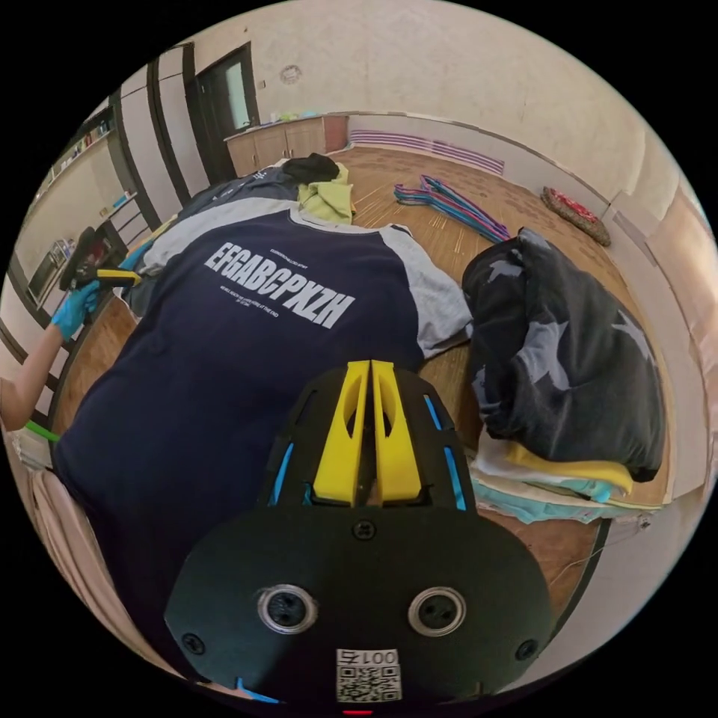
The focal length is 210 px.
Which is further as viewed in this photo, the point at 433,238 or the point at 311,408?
the point at 433,238

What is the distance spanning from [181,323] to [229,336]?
10.6cm

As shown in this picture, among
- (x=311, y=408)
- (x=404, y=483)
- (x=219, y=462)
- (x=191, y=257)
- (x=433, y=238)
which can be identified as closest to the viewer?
(x=404, y=483)

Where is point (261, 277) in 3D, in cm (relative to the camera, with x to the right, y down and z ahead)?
(-15.5, -13.6, 29.1)

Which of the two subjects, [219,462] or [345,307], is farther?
[345,307]

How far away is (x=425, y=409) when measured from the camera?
85 millimetres

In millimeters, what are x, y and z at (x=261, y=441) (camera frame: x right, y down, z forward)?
(-101, 78, 192)

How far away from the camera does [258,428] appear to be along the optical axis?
0.650 feet

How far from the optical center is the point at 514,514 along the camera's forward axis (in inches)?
8.26

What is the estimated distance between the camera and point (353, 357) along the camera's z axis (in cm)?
23.0

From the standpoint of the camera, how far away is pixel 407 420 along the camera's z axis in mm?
81

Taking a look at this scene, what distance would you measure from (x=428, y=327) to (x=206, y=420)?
0.932 ft

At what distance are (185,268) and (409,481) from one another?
18.20 inches

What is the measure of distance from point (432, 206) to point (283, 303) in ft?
1.763

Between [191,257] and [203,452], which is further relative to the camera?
[191,257]

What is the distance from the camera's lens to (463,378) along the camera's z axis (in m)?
0.250

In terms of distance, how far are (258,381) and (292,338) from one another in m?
0.065

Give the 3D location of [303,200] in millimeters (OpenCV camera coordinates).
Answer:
(-144, -411, 422)

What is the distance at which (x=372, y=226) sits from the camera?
412 mm

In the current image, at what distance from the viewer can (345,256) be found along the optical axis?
12.66 inches

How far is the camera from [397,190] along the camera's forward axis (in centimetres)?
46.1

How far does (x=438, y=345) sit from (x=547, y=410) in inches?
6.88

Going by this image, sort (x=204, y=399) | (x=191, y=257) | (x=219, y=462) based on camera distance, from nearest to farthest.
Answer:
(x=219, y=462)
(x=204, y=399)
(x=191, y=257)
